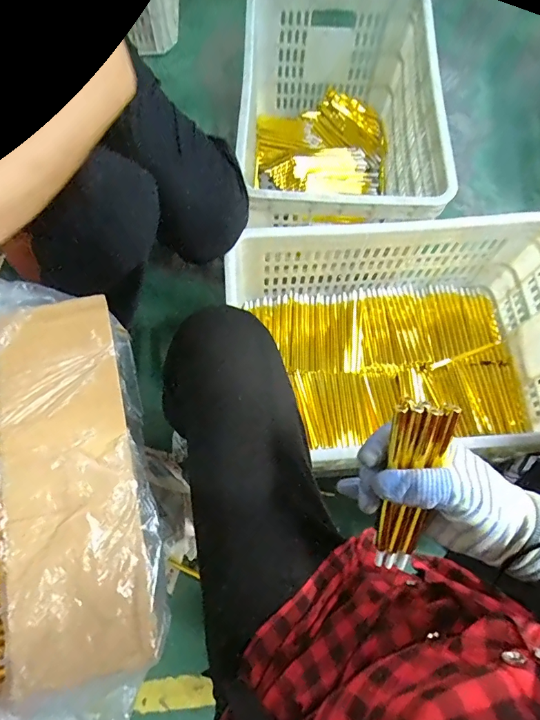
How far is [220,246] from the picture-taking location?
0.592 metres

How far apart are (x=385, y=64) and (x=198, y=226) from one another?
723 millimetres

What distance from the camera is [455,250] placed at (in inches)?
28.43

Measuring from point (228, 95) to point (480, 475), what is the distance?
44.57 inches

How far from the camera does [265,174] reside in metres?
1.023

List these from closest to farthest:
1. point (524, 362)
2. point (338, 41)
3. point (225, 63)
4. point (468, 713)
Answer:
point (468, 713)
point (524, 362)
point (338, 41)
point (225, 63)

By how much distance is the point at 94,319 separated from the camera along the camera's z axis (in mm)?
461

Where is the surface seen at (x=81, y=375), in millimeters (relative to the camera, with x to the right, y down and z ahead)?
(-193, 17, 433)

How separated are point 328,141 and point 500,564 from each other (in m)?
0.952

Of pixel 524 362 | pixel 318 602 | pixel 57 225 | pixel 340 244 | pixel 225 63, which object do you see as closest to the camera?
pixel 318 602

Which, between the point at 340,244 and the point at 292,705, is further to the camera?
the point at 340,244

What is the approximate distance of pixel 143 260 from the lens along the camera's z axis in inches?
22.38

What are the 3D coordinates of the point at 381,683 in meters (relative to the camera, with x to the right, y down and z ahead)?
(0.078, 0.228, 0.296)

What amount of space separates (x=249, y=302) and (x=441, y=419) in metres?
0.551

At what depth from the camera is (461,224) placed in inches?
26.34

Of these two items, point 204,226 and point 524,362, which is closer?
point 204,226

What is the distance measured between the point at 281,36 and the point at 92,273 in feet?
2.298

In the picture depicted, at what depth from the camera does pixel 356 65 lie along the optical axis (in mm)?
962

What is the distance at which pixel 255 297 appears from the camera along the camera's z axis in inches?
32.03

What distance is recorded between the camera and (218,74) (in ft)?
3.661

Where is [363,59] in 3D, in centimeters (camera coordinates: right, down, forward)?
(19.8, -64.3, 94.7)

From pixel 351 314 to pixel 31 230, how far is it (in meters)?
0.528

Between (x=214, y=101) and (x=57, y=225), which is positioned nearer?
(x=57, y=225)
